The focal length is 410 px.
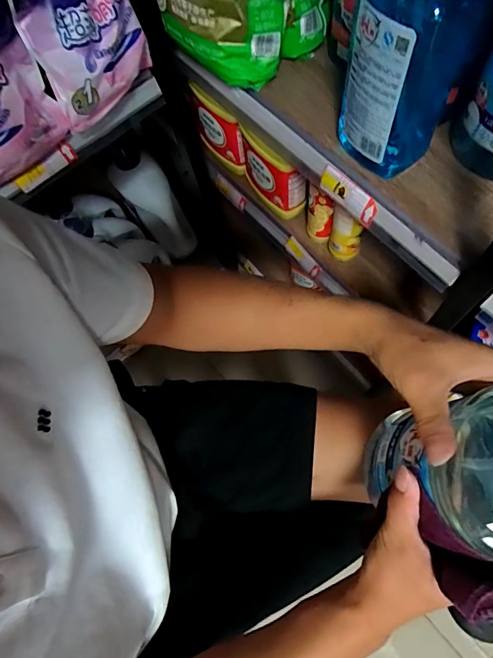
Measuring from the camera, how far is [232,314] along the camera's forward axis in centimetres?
38.1

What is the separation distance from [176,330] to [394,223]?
305 millimetres

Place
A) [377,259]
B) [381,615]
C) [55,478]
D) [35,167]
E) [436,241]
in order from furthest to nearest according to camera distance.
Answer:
[377,259] > [35,167] > [436,241] > [381,615] > [55,478]

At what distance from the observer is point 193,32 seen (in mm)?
533

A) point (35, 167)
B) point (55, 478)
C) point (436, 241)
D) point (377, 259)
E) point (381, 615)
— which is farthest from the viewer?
point (377, 259)

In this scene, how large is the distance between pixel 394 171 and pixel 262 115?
0.220m

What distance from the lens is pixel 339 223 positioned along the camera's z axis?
0.674m

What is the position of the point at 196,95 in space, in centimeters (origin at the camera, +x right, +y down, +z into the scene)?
(-9.2, -43.6, 75.9)

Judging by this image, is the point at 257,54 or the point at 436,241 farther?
the point at 257,54

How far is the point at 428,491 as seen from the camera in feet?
0.971

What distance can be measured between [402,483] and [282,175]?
549 millimetres

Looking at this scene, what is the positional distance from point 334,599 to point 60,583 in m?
0.213

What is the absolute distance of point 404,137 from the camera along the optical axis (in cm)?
45.0

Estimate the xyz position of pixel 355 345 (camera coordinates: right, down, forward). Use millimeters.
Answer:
(96, 14, 353)

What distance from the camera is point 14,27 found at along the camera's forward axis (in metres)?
0.460

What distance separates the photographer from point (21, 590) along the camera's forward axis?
250 millimetres

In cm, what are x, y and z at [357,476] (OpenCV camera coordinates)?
(12.4, 16.3, 45.0)

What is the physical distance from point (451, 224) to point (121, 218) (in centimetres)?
87.6

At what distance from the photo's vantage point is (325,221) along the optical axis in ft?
2.362

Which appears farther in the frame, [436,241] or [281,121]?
[281,121]

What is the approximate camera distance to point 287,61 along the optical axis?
23.81 inches

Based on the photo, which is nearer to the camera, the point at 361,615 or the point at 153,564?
the point at 361,615

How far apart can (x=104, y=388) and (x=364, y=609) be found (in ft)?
0.877
